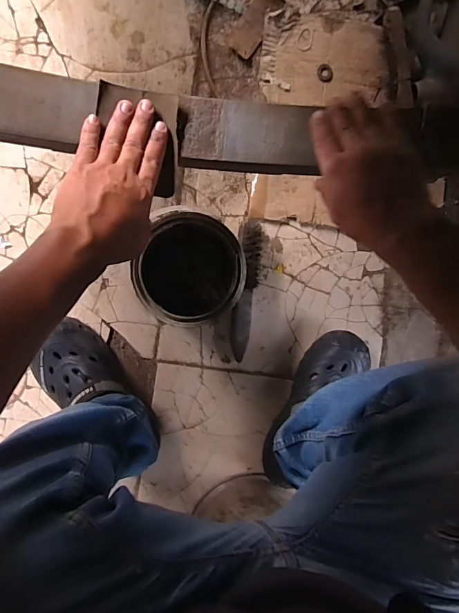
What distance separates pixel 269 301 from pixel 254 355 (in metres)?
0.099

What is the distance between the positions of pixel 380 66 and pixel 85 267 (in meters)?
0.638

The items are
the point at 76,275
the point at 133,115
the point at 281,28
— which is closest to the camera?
the point at 76,275

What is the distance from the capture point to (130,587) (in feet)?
0.950

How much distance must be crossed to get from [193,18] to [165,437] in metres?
0.693

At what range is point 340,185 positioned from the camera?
33.6 centimetres

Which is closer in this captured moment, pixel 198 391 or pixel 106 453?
pixel 106 453

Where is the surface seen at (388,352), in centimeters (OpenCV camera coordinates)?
(29.3, 8.5, 72.0)

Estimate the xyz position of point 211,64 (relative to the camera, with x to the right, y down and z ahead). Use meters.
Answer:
(-0.029, -0.397, 0.641)

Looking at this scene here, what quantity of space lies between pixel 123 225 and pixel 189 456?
465 millimetres

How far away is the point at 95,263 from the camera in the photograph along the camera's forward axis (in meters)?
0.328

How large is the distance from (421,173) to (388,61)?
47.1 centimetres

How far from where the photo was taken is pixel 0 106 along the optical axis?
14.14 inches

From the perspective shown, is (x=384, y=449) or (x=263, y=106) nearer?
(x=384, y=449)

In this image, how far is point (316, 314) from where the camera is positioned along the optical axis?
2.282ft

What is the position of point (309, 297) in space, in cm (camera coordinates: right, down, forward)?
(14.2, -1.5, 69.3)

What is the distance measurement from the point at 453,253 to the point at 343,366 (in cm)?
37.5

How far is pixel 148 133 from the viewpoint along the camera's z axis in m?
0.389

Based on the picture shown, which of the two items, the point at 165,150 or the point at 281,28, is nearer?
the point at 165,150

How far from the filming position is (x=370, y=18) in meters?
0.659

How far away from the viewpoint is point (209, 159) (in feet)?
1.355

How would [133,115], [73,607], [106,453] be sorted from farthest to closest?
[106,453] → [133,115] → [73,607]

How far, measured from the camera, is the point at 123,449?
0.503 meters
